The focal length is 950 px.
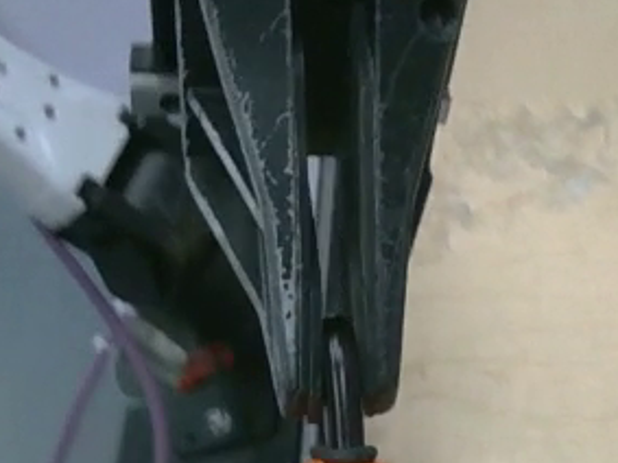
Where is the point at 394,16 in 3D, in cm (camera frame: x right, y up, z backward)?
(1.7, 4.2, -19.1)

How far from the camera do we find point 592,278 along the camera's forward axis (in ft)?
1.629

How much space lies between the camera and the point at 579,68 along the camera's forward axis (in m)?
0.603

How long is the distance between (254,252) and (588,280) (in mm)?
322

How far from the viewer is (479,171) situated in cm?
59.8

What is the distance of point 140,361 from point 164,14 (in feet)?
1.424

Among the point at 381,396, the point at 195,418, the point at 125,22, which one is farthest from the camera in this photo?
the point at 125,22

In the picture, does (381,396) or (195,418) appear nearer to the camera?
(381,396)

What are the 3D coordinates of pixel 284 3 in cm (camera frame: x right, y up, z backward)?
(-0.4, 4.3, -18.7)

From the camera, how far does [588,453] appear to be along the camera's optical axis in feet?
1.432

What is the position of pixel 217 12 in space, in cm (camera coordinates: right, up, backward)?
(-1.6, 4.1, -18.8)

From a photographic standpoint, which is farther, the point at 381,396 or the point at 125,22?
the point at 125,22

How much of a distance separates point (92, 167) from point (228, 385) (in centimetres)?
15.9

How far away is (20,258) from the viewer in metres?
0.817

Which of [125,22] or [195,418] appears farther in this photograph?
[125,22]

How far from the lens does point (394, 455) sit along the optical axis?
503 millimetres

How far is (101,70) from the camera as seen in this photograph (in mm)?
875

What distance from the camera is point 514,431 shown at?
1.537 ft

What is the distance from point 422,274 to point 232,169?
35.9cm

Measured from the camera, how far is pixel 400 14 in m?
0.191

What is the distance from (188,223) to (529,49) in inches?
10.58

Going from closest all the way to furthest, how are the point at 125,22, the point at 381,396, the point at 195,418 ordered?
the point at 381,396 < the point at 195,418 < the point at 125,22

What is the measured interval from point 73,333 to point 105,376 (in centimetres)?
6.5
